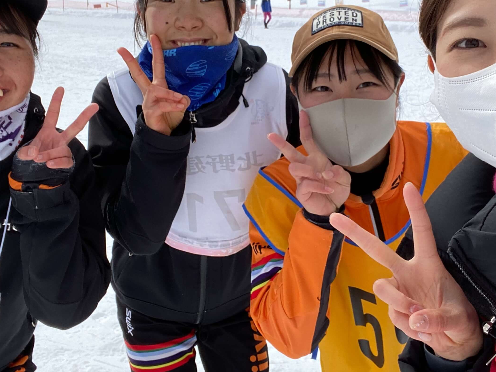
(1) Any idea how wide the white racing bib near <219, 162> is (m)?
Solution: 0.329 m
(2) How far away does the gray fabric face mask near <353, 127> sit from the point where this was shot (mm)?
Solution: 872 mm
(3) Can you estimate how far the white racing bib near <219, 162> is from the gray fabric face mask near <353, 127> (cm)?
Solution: 23.6 cm
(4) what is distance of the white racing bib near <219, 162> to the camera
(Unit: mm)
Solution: 979 mm
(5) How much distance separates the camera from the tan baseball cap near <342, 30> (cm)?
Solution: 87.6 cm
